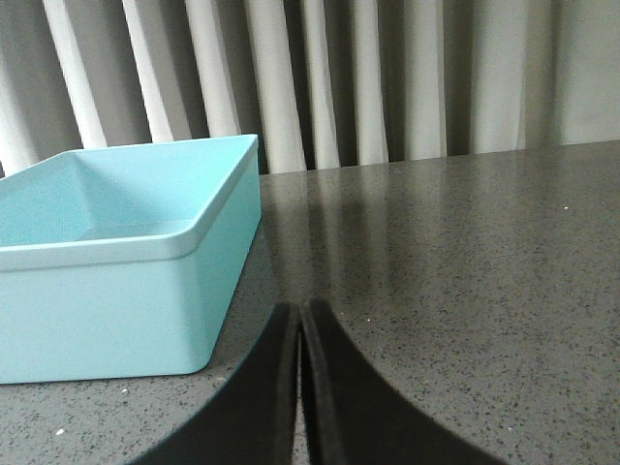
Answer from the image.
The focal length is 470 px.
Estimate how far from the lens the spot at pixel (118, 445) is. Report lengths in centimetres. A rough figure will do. Roughly 27 cm.
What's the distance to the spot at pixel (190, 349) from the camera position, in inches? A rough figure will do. 12 in or so.
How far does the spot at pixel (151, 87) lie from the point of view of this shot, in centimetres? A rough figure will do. The spot at pixel (151, 87) sits about 75 cm away.
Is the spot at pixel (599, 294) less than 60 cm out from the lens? yes
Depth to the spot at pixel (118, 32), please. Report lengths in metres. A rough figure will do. I'd say 0.76 m.
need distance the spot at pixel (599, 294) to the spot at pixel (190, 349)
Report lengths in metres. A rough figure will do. Approximately 0.30 m.
